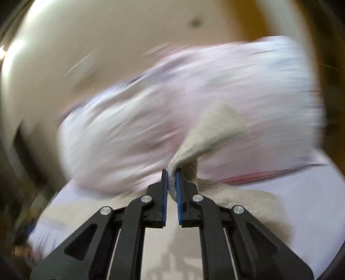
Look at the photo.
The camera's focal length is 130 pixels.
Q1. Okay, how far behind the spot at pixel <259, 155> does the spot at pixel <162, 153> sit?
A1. about 7.6 cm

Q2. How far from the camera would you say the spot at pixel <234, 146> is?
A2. about 24.5 cm

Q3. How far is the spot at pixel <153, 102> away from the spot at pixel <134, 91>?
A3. about 6.1 cm

